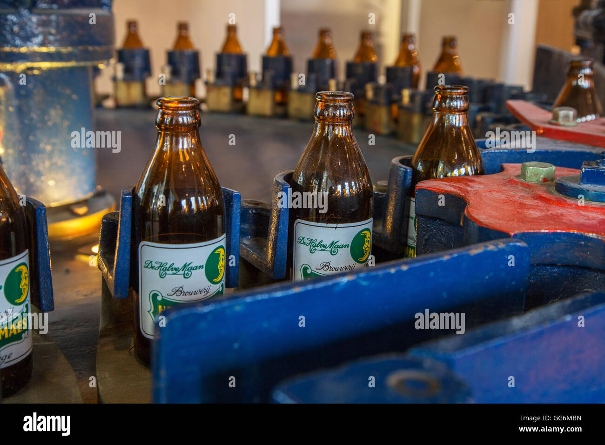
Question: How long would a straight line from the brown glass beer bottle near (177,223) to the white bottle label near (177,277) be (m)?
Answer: approximately 0.045 meters

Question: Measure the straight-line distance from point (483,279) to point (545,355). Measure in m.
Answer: approximately 0.081 meters

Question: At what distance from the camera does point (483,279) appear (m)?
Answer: approximately 0.612 meters

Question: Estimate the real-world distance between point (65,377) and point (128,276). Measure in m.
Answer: approximately 0.088 meters

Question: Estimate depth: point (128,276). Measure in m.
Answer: approximately 0.690 meters

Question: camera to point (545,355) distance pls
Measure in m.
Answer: approximately 0.545 meters

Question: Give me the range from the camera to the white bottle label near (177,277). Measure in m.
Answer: approximately 0.663 meters

